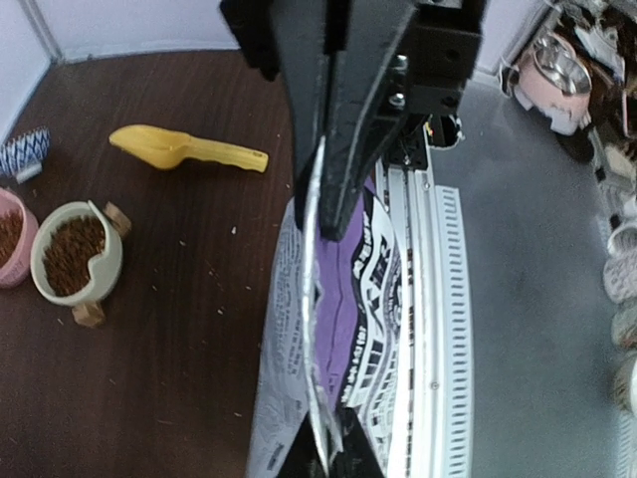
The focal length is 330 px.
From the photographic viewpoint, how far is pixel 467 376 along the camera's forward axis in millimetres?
378

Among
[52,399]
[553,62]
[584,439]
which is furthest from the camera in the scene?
[553,62]

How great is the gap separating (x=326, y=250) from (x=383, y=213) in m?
0.075

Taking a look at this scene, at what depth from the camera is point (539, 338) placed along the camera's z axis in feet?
1.333

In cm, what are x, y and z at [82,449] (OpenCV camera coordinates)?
(-30.5, 24.9, 28.7)

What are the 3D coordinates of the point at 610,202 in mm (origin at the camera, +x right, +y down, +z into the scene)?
(591, -97, 521)

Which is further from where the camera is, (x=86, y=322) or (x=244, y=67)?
(x=244, y=67)

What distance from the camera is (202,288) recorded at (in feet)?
1.251

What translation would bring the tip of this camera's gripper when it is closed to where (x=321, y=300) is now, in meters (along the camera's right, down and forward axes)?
(-0.003, -0.036, 0.016)

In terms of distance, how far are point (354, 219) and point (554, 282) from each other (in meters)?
0.460

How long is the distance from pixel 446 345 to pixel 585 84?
0.583 meters

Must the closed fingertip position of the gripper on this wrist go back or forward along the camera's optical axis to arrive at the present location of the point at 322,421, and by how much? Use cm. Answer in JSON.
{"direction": "back", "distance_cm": 1.8}

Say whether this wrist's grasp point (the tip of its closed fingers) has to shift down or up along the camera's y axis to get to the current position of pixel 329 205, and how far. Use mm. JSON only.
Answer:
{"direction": "up", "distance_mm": 65}

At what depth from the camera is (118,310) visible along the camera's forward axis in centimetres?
35.7

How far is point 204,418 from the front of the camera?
0.329 metres

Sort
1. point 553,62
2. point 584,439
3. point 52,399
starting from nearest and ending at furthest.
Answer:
point 52,399 → point 584,439 → point 553,62

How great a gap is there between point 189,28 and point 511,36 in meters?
0.650

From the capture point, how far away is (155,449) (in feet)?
1.005

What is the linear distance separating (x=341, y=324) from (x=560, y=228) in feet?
1.753

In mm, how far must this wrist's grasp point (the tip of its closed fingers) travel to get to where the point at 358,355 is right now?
48

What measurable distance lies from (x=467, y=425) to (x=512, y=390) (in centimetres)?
8.2

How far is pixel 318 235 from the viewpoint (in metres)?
0.100

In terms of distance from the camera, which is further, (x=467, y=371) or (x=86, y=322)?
(x=467, y=371)

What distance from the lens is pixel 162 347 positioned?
13.79 inches

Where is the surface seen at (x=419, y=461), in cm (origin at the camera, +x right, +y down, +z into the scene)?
(11.1, 25.5, 33.6)

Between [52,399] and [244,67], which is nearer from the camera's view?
[52,399]

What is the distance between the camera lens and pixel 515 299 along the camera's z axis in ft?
1.386
